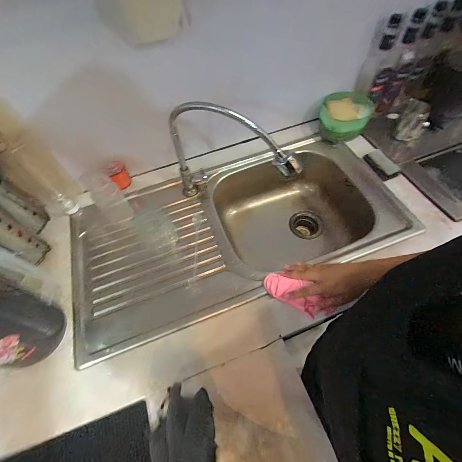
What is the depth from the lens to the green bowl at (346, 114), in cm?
79.7
